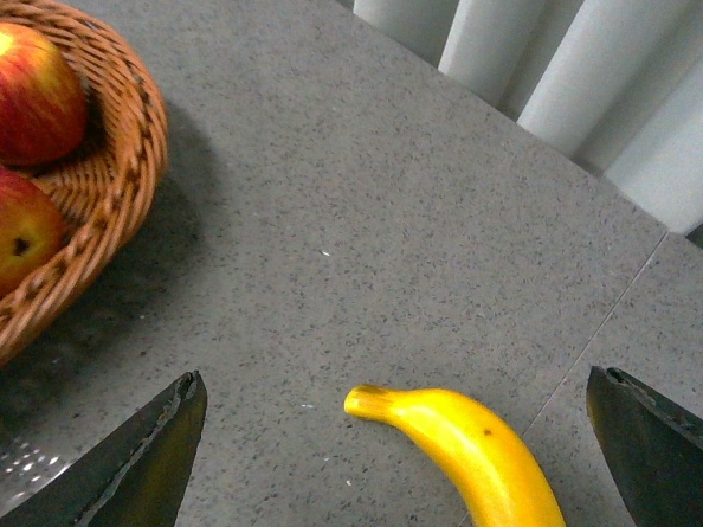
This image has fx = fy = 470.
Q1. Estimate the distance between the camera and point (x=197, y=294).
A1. Point (x=197, y=294) has a depth from the camera of 27.0 cm.

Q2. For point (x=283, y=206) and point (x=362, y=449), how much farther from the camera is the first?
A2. The range offset of point (x=283, y=206) beyond point (x=362, y=449) is 7.5 cm.

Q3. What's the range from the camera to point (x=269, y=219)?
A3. Point (x=269, y=219) sits 30.2 cm from the camera.

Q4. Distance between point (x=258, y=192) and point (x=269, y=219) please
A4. From point (x=258, y=192) to point (x=269, y=219) it is 2.4 cm.

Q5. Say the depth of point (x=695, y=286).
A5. The camera depth at point (x=695, y=286) is 30.2 cm.

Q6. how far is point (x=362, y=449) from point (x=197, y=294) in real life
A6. The direct distance between point (x=197, y=294) and point (x=362, y=449) works out to 12.6 cm.

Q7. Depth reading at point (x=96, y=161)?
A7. The camera is separated from point (x=96, y=161) by 29.3 cm.

